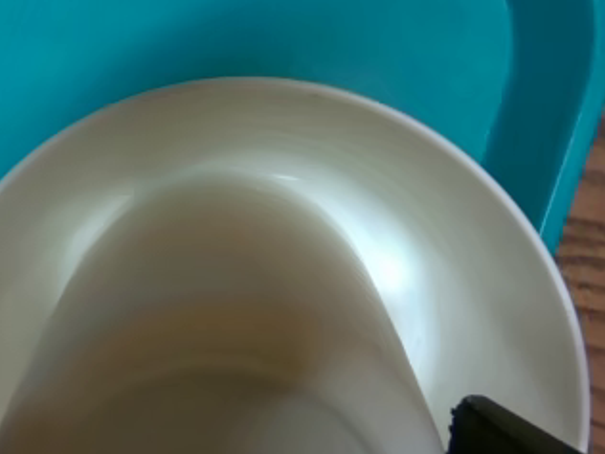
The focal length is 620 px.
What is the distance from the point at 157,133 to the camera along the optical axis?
0.111 meters

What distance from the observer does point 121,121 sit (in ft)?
0.347

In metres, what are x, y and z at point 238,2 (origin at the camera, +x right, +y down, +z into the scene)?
(-0.016, -0.055, 0.149)

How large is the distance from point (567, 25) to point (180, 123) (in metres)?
0.089

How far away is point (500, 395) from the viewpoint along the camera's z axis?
0.418 feet

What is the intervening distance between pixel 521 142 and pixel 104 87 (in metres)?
0.100

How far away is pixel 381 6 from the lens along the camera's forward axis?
15.2 cm

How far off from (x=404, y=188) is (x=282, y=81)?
0.031m

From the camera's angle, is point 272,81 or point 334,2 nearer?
point 272,81

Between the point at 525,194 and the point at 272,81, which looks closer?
the point at 272,81

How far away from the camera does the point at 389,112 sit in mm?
109

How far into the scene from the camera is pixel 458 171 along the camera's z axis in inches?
4.37

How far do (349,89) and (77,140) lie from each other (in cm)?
7.3

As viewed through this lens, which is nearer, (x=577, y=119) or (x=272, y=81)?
(x=272, y=81)

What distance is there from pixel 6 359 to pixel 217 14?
0.305 ft

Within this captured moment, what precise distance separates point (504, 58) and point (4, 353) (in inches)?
5.09

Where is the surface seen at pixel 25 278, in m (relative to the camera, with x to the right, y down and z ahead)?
(-0.054, 0.010, 0.115)

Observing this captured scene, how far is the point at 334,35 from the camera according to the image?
0.498 feet

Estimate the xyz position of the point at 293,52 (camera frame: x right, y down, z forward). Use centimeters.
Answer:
(-0.3, -4.2, 15.1)

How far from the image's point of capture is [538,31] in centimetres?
14.9

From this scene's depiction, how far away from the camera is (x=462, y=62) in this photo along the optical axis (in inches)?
6.07
